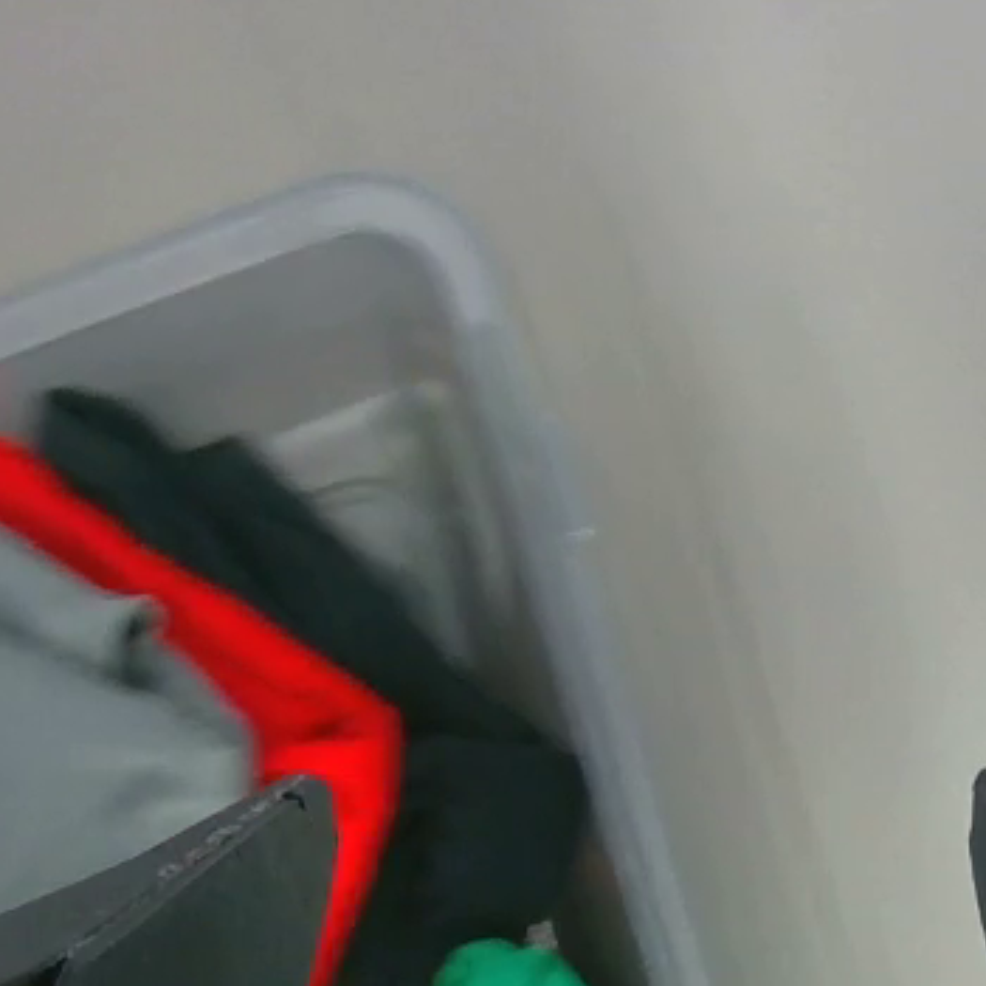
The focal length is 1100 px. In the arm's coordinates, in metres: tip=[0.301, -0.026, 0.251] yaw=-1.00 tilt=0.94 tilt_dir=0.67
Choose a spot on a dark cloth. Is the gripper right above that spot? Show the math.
Dark cloth: pixel (485, 838)
Where the gripper would land: (751, 758)
Gap right in the picture ≈ -0.067 m
Gap up in the picture ≈ -0.019 m
Picture right, in the arm's axes = (cos(yaw), sin(yaw)) = (cos(-1.00), sin(-1.00)) = (0.540, -0.841)
Picture up, in the arm's axes = (-sin(yaw), cos(yaw)) = (0.841, 0.540)
Move = gap right × picture right + gap up × picture up = -0.067 × (0.540, -0.841) + (-0.019) × (0.841, 0.540) = (-0.052, 0.046) m
Target = tip + move = (0.301, -0.026) + (-0.052, 0.046) = (0.249, 0.020) m
Length of the move = √((-0.052)² + 0.046²) = 0.069 m
Lined up (within 0.02 m)? 0.069 ≥ 0.02, so no
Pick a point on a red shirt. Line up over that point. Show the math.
Red shirt: pixel (316, 719)
Where the gripper would land: (751, 758)
Gap right in the picture ≈ -0.108 m
Gap up in the picture ≈ 0.013 m
Picture right, in the arm's axes = (cos(yaw), sin(yaw)) = (cos(-1.00), sin(-1.00)) = (0.540, -0.841)
Picture up, in the arm's axes = (-sin(yaw), cos(yaw)) = (0.841, 0.540)
Move = gap right × picture right + gap up × picture up = -0.108 × (0.540, -0.841) + 0.013 × (0.841, 0.540) = (-0.047, 0.098) m
Target = tip + move = (0.301, -0.026) + (-0.047, 0.098) = (0.254, 0.072) m
Length of the move = √((-0.047)² + 0.098²) = 0.109 m
Already lined up (within 0.02 m)? 0.109 ≥ 0.02, so no
